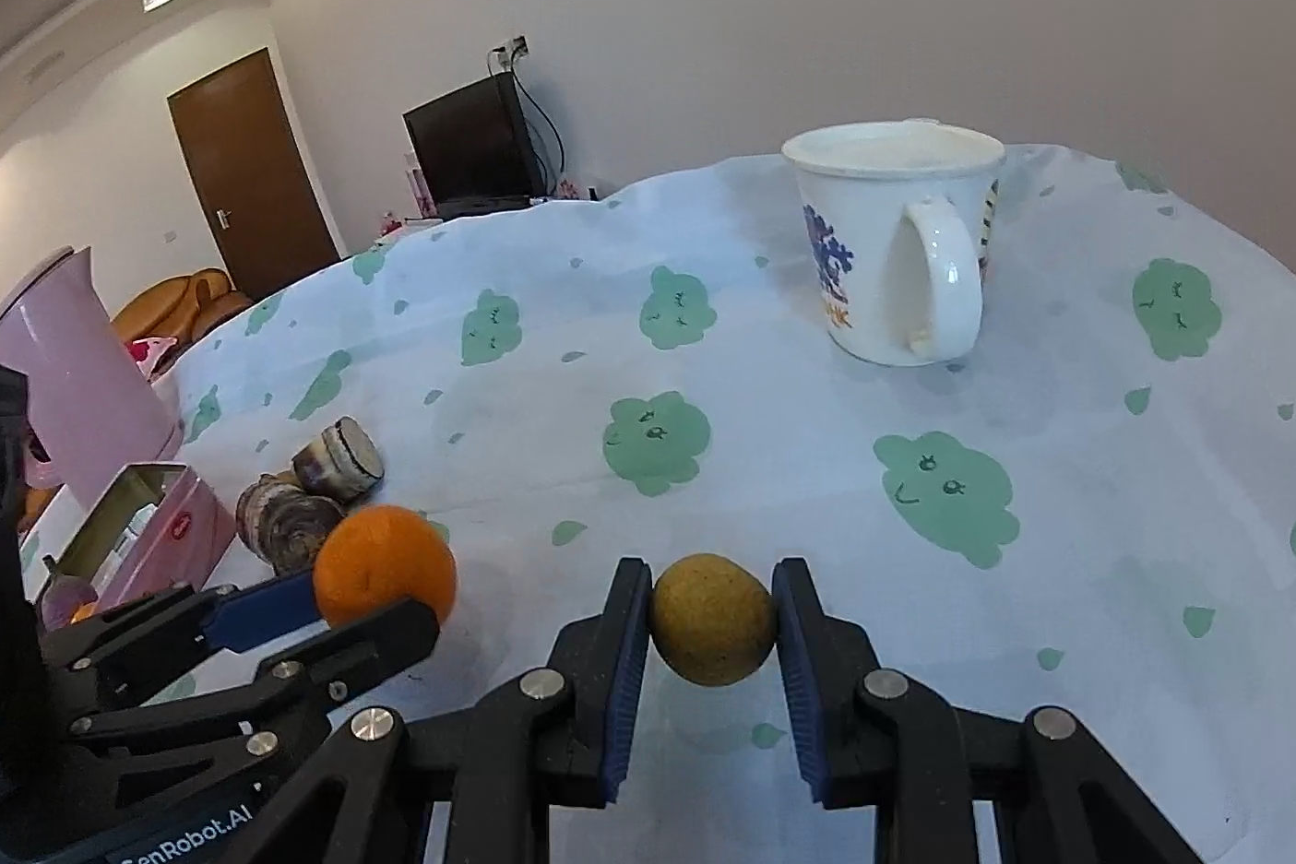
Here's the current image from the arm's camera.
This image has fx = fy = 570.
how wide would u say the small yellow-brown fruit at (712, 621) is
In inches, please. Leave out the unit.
1.0
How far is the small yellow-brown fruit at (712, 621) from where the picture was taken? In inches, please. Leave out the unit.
4.0
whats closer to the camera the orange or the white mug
orange
